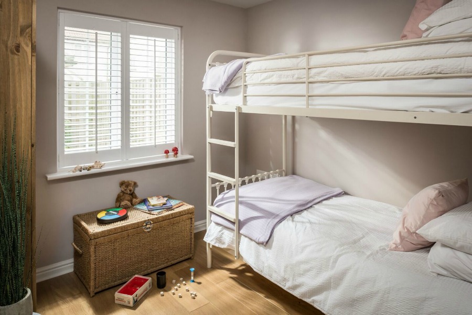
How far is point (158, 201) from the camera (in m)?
3.109
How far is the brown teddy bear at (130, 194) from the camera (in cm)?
308.4
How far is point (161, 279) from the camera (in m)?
2.633
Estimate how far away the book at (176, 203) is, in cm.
314.1
